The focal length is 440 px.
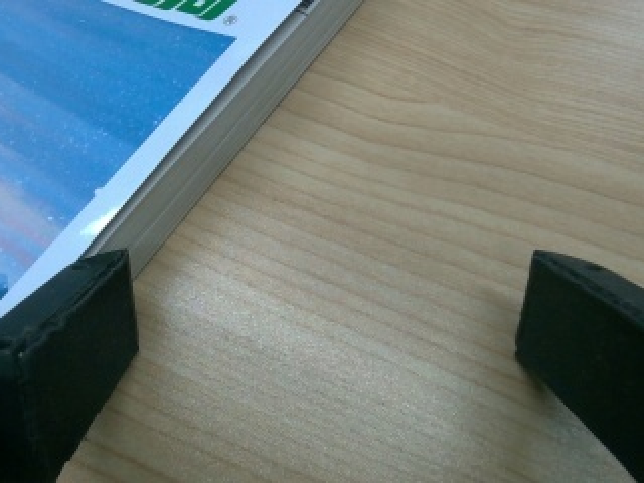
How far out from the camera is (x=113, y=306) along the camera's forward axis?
71 millimetres

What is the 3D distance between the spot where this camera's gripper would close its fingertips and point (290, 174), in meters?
0.03

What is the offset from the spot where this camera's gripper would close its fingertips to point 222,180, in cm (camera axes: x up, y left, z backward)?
(2.3, 2.8, -0.6)

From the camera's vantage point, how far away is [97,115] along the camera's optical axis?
10.1cm

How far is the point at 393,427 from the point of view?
93 mm

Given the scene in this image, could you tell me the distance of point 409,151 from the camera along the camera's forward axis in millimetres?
127

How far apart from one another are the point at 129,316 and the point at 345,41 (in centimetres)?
11.5

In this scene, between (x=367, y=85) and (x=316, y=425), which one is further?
(x=367, y=85)

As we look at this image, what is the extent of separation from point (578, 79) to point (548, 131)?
2.7 centimetres

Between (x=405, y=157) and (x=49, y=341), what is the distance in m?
0.10

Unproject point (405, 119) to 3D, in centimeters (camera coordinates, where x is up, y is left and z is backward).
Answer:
(3.6, -2.5, -13.3)

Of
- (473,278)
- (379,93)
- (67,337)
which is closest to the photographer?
(67,337)

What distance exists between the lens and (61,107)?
4.03 inches

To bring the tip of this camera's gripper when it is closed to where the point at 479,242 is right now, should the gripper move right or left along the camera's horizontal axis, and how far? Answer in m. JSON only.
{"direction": "right", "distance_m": 0.040}

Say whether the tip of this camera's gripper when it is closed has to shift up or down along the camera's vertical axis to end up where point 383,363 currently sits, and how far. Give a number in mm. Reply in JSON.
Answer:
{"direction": "down", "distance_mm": 21}

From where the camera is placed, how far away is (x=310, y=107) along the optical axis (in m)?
0.13

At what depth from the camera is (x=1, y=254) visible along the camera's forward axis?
3.28 inches

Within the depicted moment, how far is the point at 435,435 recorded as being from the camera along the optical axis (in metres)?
0.09

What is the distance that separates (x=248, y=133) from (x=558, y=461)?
0.349 ft

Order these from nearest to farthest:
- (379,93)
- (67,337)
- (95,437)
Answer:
(67,337) < (95,437) < (379,93)

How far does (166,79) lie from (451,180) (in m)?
0.08

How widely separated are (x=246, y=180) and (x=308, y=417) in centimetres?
6.3

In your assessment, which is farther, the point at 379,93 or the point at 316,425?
the point at 379,93

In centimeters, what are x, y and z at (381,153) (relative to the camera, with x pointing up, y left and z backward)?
(2.5, -1.7, -12.6)

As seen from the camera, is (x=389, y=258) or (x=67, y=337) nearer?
(x=67, y=337)

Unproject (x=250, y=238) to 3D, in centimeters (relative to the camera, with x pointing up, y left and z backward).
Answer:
(0.1, 1.8, -11.1)

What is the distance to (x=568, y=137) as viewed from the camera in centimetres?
13.3
